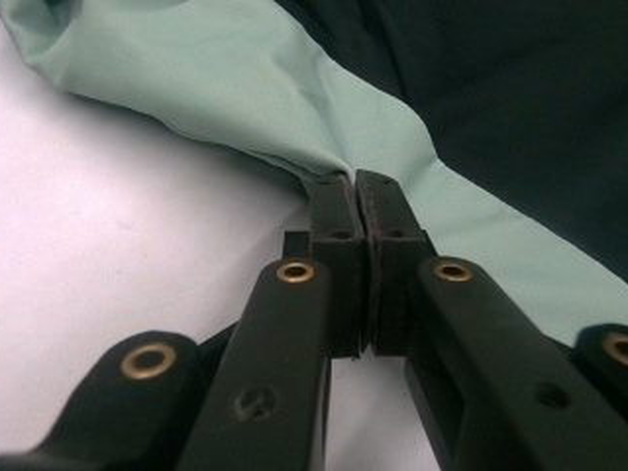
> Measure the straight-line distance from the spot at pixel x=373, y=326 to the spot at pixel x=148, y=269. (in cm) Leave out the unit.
6.3
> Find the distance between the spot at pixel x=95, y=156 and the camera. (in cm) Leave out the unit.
13.0
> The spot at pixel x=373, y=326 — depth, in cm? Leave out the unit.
8.6
